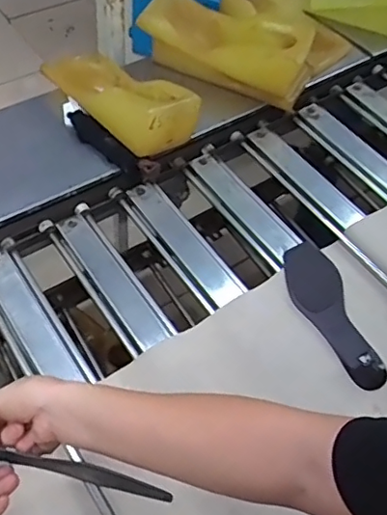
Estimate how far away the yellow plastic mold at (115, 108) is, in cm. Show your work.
Edges: (40, 68), (196, 126)
Real size ≈ 29.3 cm
Size in pixels = √((196 − 40)² + (126 − 68)²) = 166 px
Focal length ≈ 570 px
Distance = focal length × real size ÷ size in pixels = 570 × 29.3 ÷ 166 = 100.6 cm
